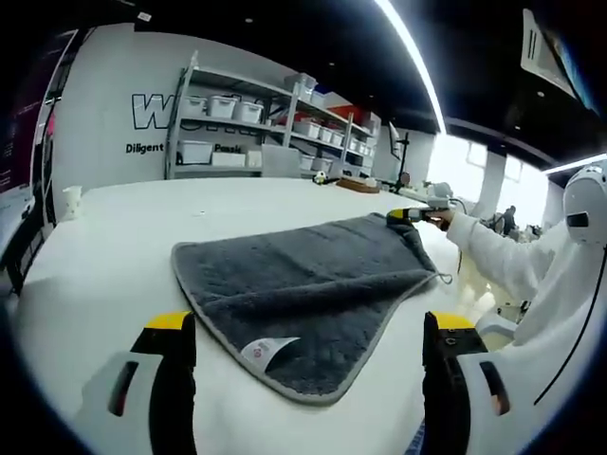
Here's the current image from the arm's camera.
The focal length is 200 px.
Relative to the camera, point column 151, row 223 sits at a depth of 0.4 m.
Measured from the camera, point column 449, row 172 is 4.7 m away.
In terms of distance to the camera, between point column 387, row 119 and point column 239, row 128 the larger belongs to point column 387, row 119.
Point column 306, row 81 is at a depth of 2.5 m.
